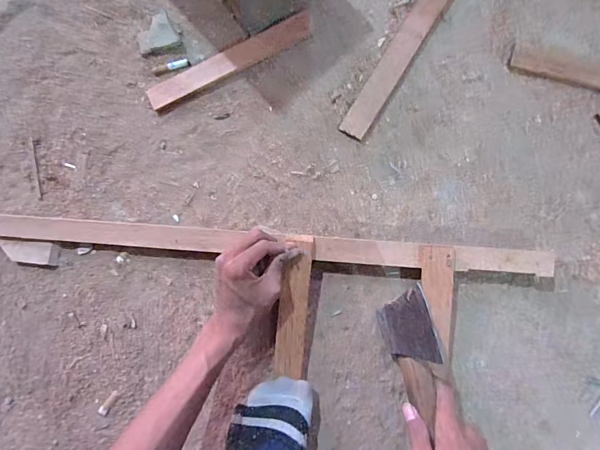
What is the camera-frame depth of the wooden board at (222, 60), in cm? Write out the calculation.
Edge pixels: (149, 102), (310, 22)
Actual size parallel to the image plane: about 26.2 cm
Apparent size = sqrt((310 - 149)^2 + (102 - 22)^2) = 180 px
Focal length: about 380 px
Depth = focal length * actual size / apparent size = 380 * 26.2 / 180 = 55.3 cm
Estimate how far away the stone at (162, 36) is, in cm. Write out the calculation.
Edge pixels: (140, 53), (177, 31)
Actual size parallel to the image plane: about 6.4 cm
Apparent size = sqrt((177 - 140)^2 + (53 - 31)^2) = 43 px
Depth = focal length * actual size / apparent size = 380 * 6.4 / 43 = 56.6 cm
